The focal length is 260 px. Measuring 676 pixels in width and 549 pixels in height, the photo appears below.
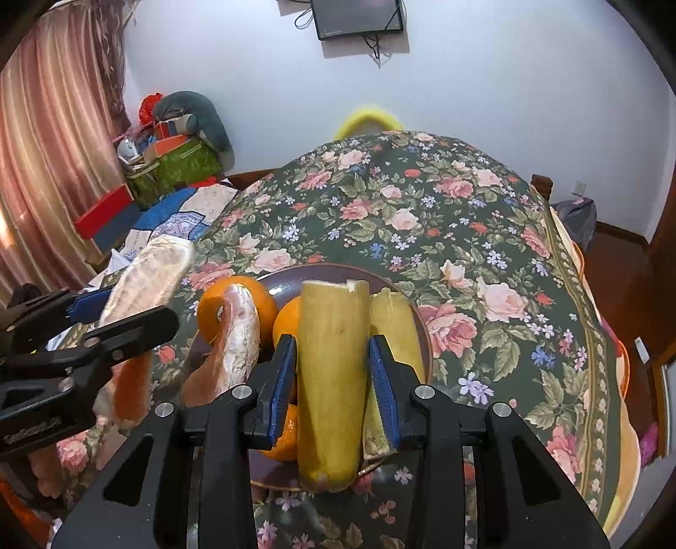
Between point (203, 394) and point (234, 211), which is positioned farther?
point (234, 211)

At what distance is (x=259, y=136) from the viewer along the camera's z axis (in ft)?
4.403

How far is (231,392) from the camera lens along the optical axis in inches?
2.98

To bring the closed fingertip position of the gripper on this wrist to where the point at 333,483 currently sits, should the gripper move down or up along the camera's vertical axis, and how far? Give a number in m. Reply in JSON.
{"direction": "down", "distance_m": 0.060}

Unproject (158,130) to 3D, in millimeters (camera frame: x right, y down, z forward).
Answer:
(-1040, -907, 1137)

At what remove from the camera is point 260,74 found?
3.441 ft

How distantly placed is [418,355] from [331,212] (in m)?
0.268

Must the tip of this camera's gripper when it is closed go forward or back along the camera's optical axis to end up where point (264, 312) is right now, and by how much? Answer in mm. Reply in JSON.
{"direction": "forward", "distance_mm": 57}

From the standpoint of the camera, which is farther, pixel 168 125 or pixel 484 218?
pixel 168 125

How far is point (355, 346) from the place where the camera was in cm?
11.5

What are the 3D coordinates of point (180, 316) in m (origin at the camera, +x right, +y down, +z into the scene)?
(-0.156, 0.037, 0.240)

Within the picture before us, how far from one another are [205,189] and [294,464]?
99.9 cm

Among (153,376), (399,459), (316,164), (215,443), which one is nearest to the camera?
(215,443)

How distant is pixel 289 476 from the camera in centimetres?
12.2

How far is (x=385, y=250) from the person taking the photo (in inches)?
11.64

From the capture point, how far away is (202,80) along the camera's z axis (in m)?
1.108

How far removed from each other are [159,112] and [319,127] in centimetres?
105.6

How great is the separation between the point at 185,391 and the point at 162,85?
6.655ft

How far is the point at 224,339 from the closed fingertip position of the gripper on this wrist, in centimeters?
6.8

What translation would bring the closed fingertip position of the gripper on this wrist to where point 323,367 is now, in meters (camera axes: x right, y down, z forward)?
(-0.004, 0.002, -0.018)

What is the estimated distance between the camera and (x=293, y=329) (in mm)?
161

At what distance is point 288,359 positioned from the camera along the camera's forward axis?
10.0 centimetres

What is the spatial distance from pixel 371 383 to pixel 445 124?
4.367 feet

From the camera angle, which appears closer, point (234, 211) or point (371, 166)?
point (371, 166)

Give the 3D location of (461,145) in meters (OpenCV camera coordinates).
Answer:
(0.271, -0.278, 0.439)

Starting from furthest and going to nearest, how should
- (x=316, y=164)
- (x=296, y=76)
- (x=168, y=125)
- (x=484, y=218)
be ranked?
(x=168, y=125)
(x=296, y=76)
(x=316, y=164)
(x=484, y=218)

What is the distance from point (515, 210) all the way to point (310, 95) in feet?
4.010
